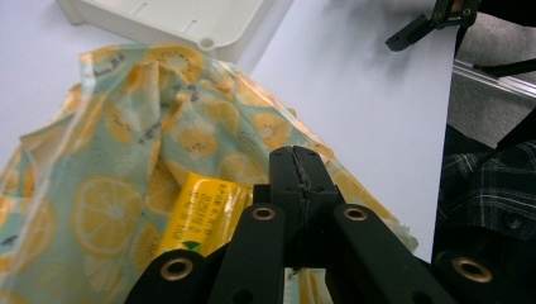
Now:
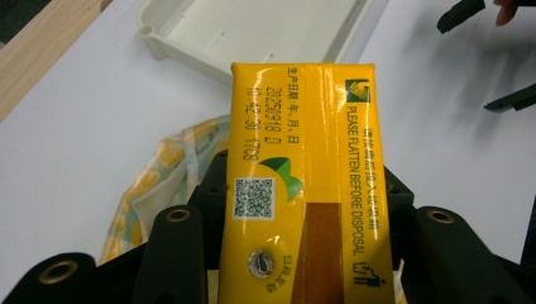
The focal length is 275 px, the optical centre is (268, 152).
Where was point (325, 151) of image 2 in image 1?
out of view
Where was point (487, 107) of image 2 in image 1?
[388, 42]
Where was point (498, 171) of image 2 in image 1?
[413, 104]
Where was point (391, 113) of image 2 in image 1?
[311, 61]
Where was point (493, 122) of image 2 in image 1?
[403, 63]
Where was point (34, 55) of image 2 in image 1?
out of view
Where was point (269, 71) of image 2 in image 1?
moved
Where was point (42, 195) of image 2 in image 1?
out of view
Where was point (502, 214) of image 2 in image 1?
[421, 140]
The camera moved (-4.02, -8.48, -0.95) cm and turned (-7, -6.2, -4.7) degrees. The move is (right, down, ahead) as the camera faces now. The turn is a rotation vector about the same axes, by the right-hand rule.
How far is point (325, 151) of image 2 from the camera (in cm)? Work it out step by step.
Same point in image 1: out of view, so can't triangulate
Estimated depth: about 7.9 cm
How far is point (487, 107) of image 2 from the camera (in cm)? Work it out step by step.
Same point in image 1: (388, 42)
Lens distortion: small
Corrected for the turn = (388, 42) rotated by (7, 6.2, 4.7) degrees = (445, 6)
Disparity in y = 6 - 107 = -101 px
Pixels from centre = 6 - 152 = -146 px
Depth = (focal length * move down - pixels from centre * move ahead) / disparity = (275 * (-8.48) - (-146) * (-0.95)) / (-101) = (-2332 - 138.7) / (-101) = -2470.7 / (-101) = 24.5 cm
